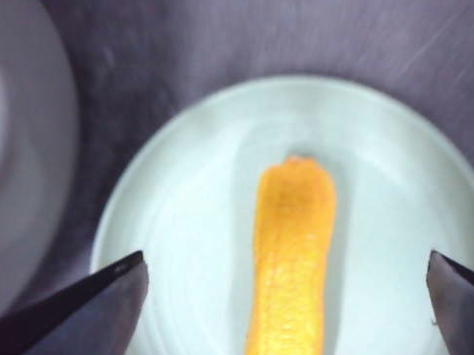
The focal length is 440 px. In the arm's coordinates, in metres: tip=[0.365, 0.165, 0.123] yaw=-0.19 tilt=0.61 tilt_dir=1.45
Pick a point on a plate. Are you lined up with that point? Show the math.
Plate: at (412, 198)
Going straight down, the gripper lands at: (292, 269)
Offset right in the image: about 0.063 m
Offset up in the image: about 0.039 m
Image right, in the arm's axes = (cos(yaw), sin(yaw)) = (cos(-0.19), sin(-0.19)) = (0.982, -0.189)
Image up, in the arm's axes = (-sin(yaw), cos(yaw)) = (0.189, 0.982)
Move = offset right * image right + offset up * image up = 0.063 * (0.982, -0.189) + 0.039 * (0.189, 0.982) = (0.069, 0.026) m
New position = tip + move = (0.365, 0.165) + (0.069, 0.026) = (0.434, 0.191) m
Distance to move = sqrt(0.069^2 + 0.026^2) = 0.074 m
Lined up (within 0.02 m)? 0.074 >= 0.02, so no
